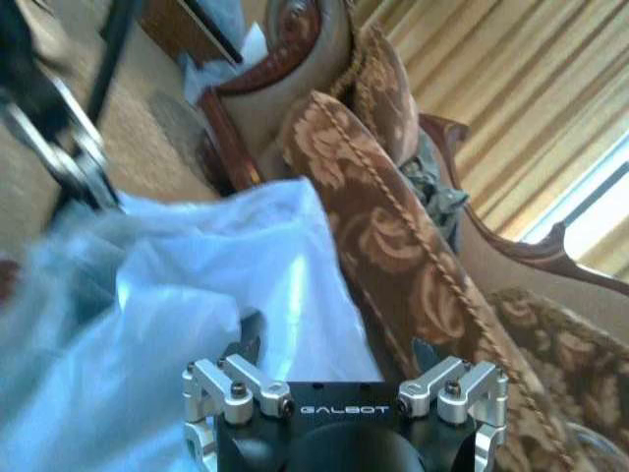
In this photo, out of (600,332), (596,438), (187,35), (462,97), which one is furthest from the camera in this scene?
(462,97)

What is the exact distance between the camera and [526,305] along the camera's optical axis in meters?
1.201

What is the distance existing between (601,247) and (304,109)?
2000 mm

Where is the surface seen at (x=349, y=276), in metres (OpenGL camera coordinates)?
(0.075, -0.061, -0.767)

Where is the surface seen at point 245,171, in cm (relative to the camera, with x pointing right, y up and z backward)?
(-22.1, 16.2, -96.9)

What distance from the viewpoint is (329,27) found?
0.933 meters

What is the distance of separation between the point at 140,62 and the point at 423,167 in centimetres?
116.5

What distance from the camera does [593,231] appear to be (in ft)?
6.261

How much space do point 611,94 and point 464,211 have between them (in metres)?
1.201

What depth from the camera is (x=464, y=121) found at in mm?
2228

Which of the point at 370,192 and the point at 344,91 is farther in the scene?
the point at 344,91

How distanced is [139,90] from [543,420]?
123.7 centimetres

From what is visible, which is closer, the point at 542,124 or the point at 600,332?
the point at 600,332

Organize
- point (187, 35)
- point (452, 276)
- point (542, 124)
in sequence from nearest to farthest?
point (452, 276) < point (187, 35) < point (542, 124)

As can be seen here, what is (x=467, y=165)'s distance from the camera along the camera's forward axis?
2.202 metres

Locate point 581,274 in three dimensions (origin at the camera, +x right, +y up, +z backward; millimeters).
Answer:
(1185, -109, -1426)

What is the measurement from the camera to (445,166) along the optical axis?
1.590 m

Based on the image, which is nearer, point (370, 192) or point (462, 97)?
point (370, 192)

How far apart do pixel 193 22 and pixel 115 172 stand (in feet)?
2.863

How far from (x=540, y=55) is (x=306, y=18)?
187.2cm

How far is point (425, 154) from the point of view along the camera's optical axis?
1507 mm

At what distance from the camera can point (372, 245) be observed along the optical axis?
0.757m

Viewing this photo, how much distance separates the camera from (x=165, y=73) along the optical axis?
1.256 metres
